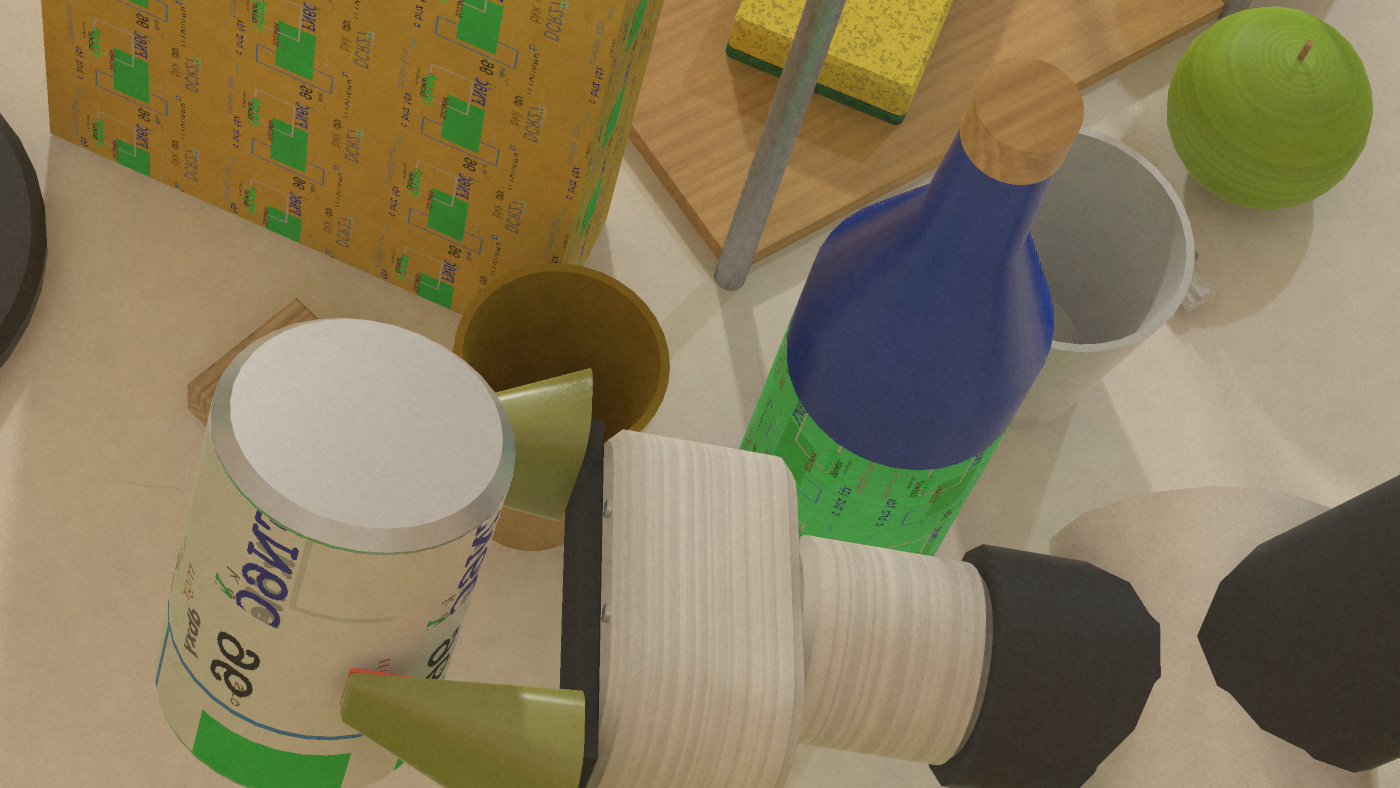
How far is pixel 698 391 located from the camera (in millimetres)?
1078

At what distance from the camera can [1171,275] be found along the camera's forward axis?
1040 millimetres

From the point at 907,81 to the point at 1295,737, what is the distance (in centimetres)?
42.4

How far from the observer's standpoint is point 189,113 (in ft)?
3.380

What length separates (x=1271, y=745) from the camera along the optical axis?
2.451 feet

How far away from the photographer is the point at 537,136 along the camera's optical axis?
955mm

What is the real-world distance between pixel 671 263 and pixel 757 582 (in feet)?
1.200

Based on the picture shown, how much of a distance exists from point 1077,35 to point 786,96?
0.223 m

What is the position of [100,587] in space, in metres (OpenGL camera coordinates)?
(-0.204, -0.066, -1.009)

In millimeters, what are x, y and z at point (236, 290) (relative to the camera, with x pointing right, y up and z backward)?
(-167, 37, -1067)

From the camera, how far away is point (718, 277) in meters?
1.096

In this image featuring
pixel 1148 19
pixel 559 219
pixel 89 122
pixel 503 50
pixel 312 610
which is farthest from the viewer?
pixel 1148 19

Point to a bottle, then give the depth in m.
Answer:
[923, 327], 0.856 m

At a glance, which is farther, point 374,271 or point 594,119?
point 374,271

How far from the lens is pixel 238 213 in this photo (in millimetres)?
1077

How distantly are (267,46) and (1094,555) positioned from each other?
0.347m

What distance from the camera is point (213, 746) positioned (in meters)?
0.753

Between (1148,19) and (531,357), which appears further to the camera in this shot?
(1148,19)
